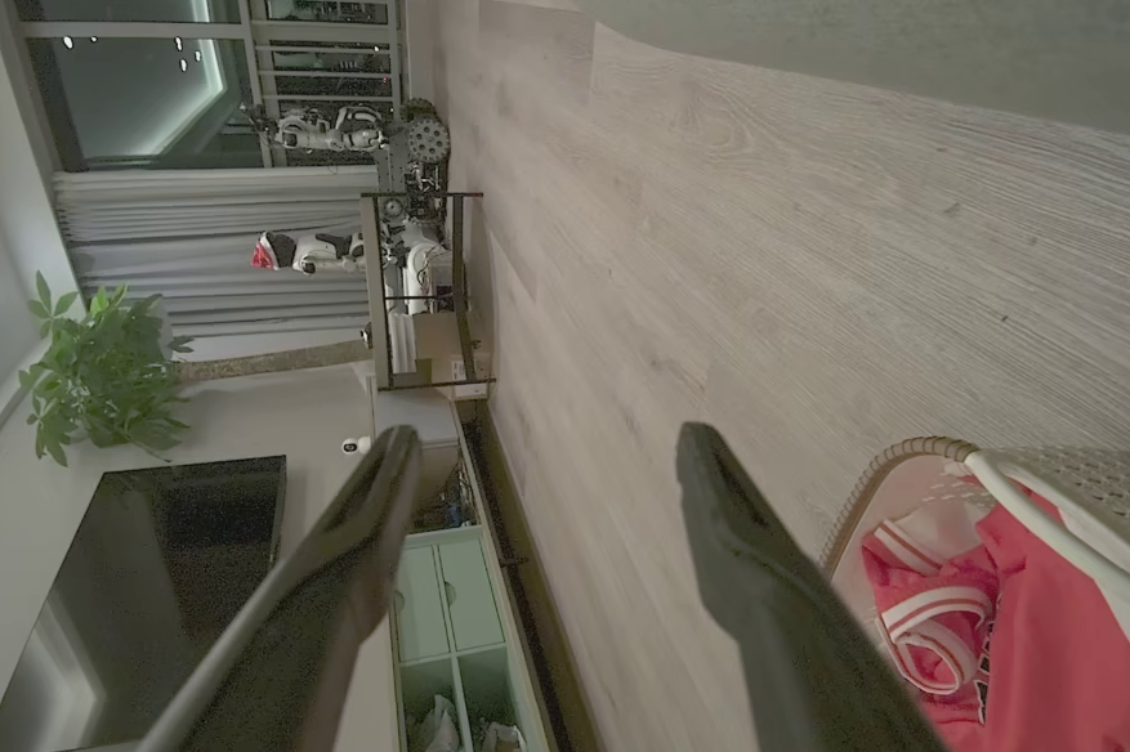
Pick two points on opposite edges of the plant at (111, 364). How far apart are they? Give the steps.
Real span ~ 79.2 cm
Opposite edges: (21, 370), (172, 360)
Apparent span = sqrt((172 - 21)**2 + (370 - 360)**2) = 151 px
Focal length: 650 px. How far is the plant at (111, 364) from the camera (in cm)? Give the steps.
Depth = focal length * real span / apparent span = 650 * 79.2 / 151 = 340.9 cm
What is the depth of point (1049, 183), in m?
0.444
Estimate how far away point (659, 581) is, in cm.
119.4
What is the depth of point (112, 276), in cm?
373.1
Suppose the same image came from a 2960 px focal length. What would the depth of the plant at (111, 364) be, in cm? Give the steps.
Depth = focal length * real span / apparent span = 2960 * 79.2 / 151 = 1552.5 cm
